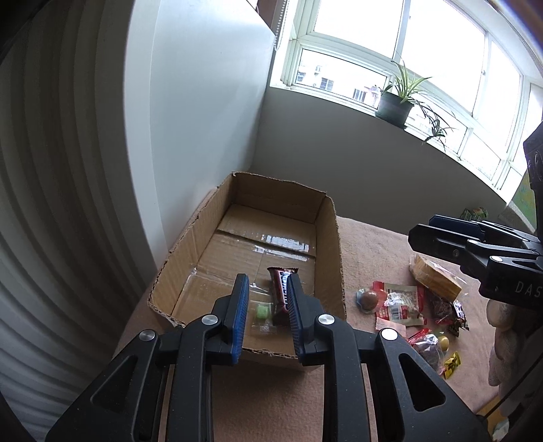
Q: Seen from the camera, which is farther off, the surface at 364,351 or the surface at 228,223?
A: The surface at 228,223
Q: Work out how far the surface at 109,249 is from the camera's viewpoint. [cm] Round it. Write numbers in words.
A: Twenty-four centimetres
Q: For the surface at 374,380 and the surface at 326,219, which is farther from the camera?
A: The surface at 326,219
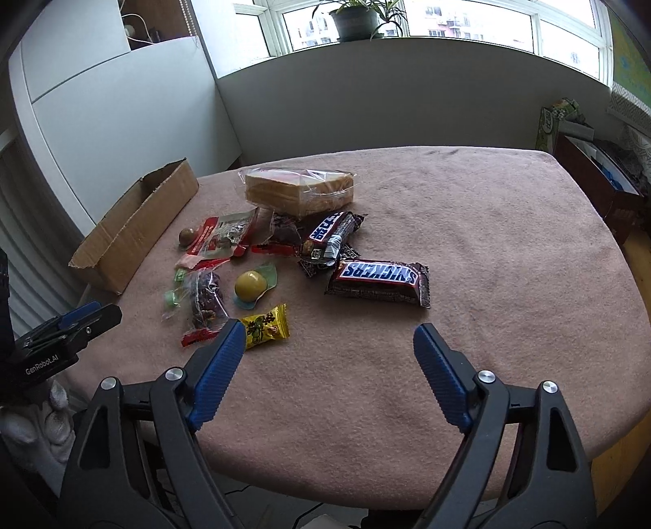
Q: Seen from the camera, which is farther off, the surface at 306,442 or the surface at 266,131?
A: The surface at 266,131
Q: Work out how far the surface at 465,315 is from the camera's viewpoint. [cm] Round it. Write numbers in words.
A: Sixteen centimetres
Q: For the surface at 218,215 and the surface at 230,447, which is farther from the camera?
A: The surface at 218,215
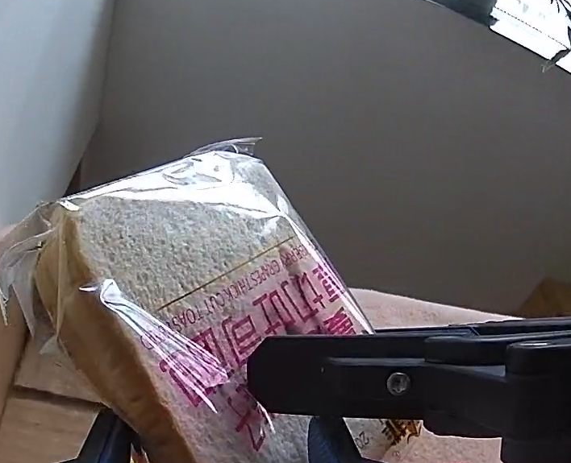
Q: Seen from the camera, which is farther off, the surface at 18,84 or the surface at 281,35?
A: The surface at 281,35
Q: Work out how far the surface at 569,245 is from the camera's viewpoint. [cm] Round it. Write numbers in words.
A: Ninety-nine centimetres
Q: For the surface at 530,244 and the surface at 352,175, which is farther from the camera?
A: The surface at 530,244
